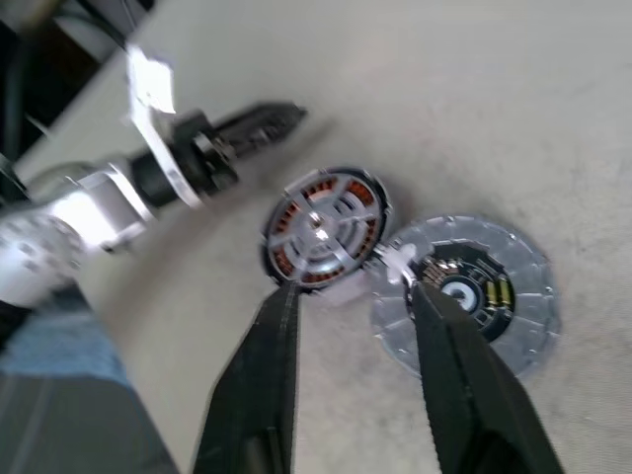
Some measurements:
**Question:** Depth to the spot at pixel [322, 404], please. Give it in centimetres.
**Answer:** 23.2

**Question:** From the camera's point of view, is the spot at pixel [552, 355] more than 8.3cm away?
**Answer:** yep

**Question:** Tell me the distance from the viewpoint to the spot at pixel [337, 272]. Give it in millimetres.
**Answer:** 231

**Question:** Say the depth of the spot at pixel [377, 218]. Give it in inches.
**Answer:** 9.1

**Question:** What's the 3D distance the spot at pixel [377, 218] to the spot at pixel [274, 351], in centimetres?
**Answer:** 17.0

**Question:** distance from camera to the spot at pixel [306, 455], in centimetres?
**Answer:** 22.4

